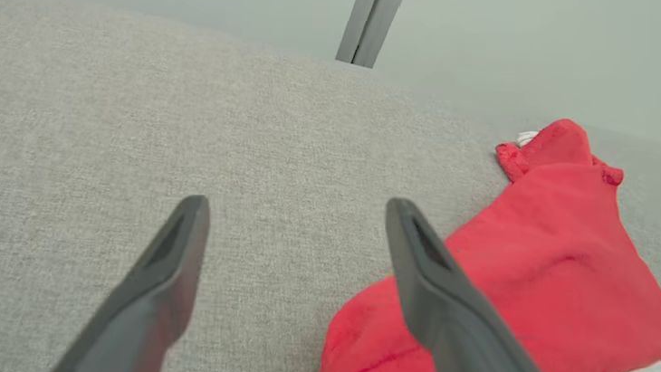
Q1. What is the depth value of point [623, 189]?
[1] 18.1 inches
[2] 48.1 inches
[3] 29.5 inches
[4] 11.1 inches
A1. 1

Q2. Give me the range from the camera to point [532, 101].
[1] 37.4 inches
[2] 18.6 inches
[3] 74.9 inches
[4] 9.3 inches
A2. 1

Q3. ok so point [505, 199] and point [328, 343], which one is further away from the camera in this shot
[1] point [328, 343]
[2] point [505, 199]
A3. 2

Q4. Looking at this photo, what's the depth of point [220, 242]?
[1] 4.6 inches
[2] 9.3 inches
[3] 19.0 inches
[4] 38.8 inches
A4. 2

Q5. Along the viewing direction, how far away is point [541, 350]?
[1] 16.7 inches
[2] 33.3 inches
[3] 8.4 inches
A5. 3

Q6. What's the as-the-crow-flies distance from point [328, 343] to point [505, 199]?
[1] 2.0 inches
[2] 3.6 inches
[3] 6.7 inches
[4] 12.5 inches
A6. 3

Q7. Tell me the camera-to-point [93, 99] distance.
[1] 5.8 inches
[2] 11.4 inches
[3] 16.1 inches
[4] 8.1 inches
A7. 2

